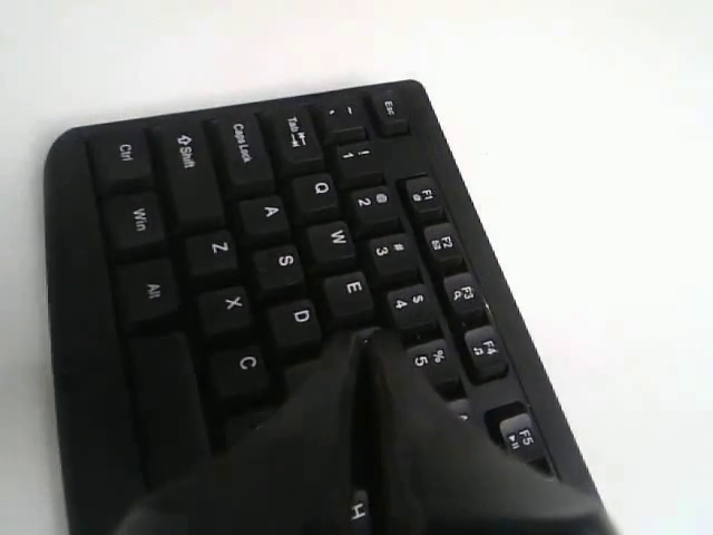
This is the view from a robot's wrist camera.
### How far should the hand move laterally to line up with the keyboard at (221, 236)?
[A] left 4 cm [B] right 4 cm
[A]

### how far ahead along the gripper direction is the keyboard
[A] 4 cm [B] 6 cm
[B]

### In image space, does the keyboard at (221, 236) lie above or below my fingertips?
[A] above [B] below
[A]

